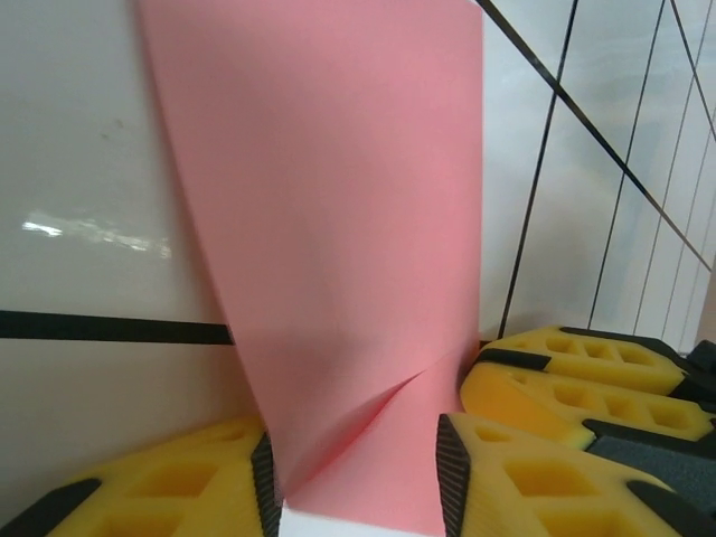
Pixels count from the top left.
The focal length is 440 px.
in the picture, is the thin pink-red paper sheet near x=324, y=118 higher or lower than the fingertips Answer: Higher.
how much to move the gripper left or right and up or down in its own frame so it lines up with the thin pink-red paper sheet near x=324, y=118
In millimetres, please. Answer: Left 8 millimeters, then up 60 millimeters.
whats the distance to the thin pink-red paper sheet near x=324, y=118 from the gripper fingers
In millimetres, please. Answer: 67 millimeters.
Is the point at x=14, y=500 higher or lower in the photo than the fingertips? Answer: Lower.
